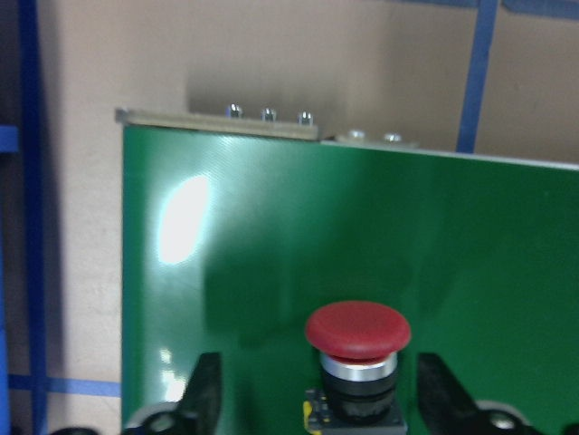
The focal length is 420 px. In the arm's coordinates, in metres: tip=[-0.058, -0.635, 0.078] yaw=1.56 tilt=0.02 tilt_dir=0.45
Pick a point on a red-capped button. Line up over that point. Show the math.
Red-capped button: at (348, 330)
Where the gripper would land: (323, 364)
Offset right in the picture ≈ 0.010 m
Offset up in the picture ≈ 0.014 m
Picture right, in the arm's axes = (cos(yaw), sin(yaw)) = (cos(1.56), sin(1.56)) = (0.011, 1.000)
Picture up, in the arm's axes = (-sin(yaw), cos(yaw)) = (-1.000, 0.011)
Move = offset right × picture right + offset up × picture up = 0.010 × (0.011, 1.000) + 0.014 × (-1.000, 0.011) = (-0.014, 0.010) m
Target = tip + move = (-0.058, -0.635) + (-0.014, 0.010) = (-0.072, -0.625) m
Distance to move = √((-0.014)² + 0.010²) = 0.017 m
Lined up already (within 0.02 m)? 0.017 < 0.02, so yes
